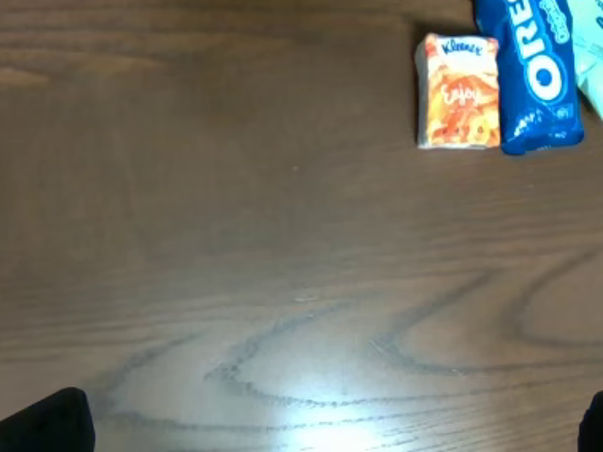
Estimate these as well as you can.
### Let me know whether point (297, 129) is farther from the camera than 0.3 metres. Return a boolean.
true

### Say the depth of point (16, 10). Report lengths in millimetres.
It's 343 millimetres away.

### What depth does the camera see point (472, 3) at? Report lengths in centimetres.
Roughly 36.4 centimetres.

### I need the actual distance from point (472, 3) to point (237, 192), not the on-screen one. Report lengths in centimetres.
Straight line: 21.4 centimetres.

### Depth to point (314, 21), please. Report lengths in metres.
0.356 metres, roughly.

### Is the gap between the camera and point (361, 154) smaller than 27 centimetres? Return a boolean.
false

